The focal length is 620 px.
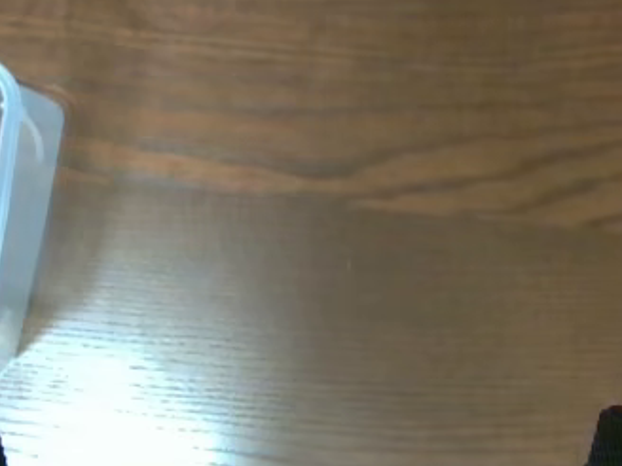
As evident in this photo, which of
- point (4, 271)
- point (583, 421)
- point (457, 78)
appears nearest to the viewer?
point (4, 271)

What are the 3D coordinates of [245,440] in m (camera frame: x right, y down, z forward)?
(-0.041, 0.128, 0.379)

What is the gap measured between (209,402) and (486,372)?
0.171m

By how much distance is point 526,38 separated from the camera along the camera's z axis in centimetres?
35.9

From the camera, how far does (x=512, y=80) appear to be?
36.1 centimetres

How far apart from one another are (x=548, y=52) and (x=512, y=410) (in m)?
0.217

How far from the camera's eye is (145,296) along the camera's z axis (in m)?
0.365

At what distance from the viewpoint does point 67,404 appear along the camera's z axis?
0.370 m

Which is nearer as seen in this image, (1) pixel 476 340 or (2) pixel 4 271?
(2) pixel 4 271

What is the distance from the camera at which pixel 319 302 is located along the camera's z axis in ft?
1.216

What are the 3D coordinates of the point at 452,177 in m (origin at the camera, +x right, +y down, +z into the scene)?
(0.083, -0.033, 0.366)

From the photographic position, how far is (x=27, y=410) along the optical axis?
369mm

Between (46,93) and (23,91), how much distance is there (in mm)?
13

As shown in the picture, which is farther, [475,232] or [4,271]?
[475,232]

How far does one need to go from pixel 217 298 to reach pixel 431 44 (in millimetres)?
194

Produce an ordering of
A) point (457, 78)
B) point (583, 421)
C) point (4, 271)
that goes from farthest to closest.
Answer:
point (583, 421)
point (457, 78)
point (4, 271)

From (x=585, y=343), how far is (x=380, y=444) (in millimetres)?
140

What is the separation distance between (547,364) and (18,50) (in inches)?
14.38

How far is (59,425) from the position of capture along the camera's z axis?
371mm

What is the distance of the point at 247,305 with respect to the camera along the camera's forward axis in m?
0.369

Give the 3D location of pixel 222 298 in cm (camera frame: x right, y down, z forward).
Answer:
(-5.3, 3.9, 36.7)

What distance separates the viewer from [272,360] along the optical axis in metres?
0.373

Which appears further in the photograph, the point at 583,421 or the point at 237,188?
the point at 583,421
